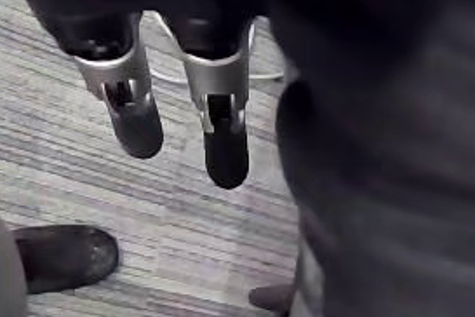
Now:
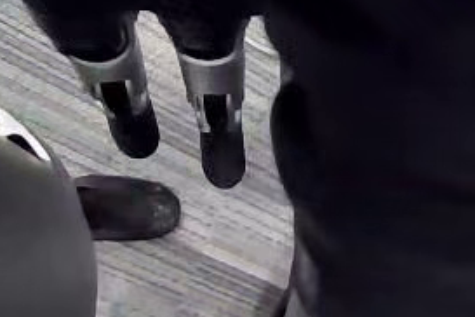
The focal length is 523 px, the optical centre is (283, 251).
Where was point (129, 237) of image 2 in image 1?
[69, 285]
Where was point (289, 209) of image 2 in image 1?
[230, 227]
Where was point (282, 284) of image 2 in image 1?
[238, 303]
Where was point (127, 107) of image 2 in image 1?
on the gripper
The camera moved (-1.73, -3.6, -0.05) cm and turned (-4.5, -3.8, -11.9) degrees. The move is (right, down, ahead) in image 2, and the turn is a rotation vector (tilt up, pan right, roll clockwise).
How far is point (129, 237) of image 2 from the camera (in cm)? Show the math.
Same point in image 1: (69, 285)
Lens distortion: small
With the camera's turn undone = (69, 285) rotated by (4.5, 3.8, 11.9) degrees = (110, 204)
Shift in y = 204 − 237 = -33 px
Pixels from centre = 204 − 251 = -47 px
Depth = (focal length × move down − pixels from centre × move ahead) / shift = (523 × (-3.6) − (-47) × (-0.05)) / (-33) = (-1882.8 − 2.35) / (-33) = -1885.15 / (-33) = 57.1 cm
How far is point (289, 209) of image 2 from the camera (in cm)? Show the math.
Same point in image 1: (230, 227)
Lens distortion: small
With the camera's turn undone = (230, 227) rotated by (4.5, 3.8, 11.9) degrees = (275, 179)
Shift in y = 179 − 209 = -30 px
Pixels from centre = 179 − 251 = -72 px
Depth = (focal length × move down − pixels from centre × move ahead) / shift = (523 × (-3.6) − (-72) × (-0.05)) / (-30) = (-1882.8 − 3.6) / (-30) = -1886.4 / (-30) = 62.9 cm
